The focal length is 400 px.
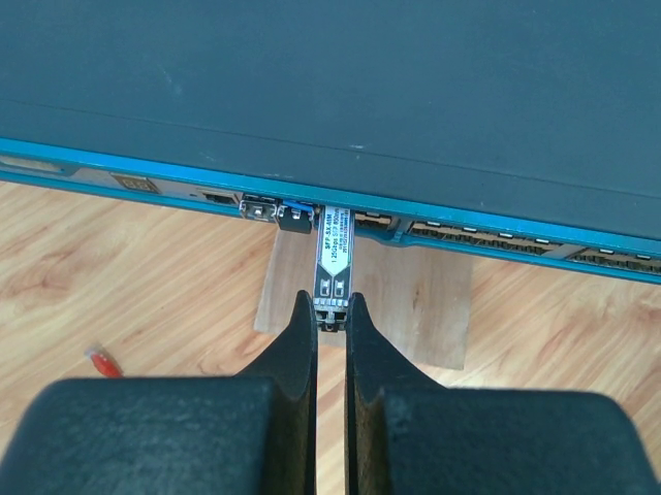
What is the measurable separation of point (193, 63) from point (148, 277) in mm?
340

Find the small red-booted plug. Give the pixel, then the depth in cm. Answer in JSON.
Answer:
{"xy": [101, 361], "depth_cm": 40.6}

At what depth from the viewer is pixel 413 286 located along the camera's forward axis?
43.5 centimetres

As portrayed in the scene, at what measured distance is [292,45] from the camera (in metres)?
0.16

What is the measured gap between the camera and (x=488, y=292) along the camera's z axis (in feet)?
1.47

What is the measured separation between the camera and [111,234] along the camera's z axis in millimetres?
453

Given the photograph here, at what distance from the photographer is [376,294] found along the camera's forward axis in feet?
1.42

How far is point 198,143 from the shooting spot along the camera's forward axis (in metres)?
0.14

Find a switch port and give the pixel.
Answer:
(374,220)

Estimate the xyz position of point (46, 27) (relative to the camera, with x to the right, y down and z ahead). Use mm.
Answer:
(-114, -88, 157)

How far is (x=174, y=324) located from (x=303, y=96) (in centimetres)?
34.8

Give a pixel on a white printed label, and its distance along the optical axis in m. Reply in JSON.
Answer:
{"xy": [333, 258], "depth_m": 0.139}

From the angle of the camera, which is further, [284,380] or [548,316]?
[548,316]

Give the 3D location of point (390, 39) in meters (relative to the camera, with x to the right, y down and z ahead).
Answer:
(0.021, -0.083, 0.158)

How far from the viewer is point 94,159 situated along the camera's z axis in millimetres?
144

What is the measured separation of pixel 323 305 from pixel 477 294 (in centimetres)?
35.6

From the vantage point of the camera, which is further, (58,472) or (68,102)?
(68,102)

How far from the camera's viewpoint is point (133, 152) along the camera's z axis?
0.473 feet

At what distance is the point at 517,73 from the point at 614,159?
0.157ft
